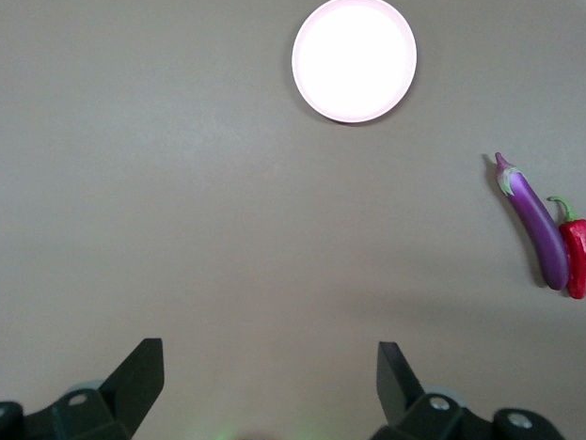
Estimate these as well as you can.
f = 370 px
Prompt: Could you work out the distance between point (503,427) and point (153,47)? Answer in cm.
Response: About 70.9 centimeters.

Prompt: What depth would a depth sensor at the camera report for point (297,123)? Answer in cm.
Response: About 62.6 centimeters.

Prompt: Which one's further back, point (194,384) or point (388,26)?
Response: Point (194,384).

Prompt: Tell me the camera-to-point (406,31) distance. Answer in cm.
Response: About 57.8 centimeters.

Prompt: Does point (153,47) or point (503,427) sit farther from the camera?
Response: Point (153,47).

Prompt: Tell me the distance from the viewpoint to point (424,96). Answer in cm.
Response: About 60.7 centimeters.

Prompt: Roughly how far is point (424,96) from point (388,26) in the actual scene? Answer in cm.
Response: About 12.6 centimeters.

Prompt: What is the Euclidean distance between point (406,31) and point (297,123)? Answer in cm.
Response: About 22.4 centimeters.

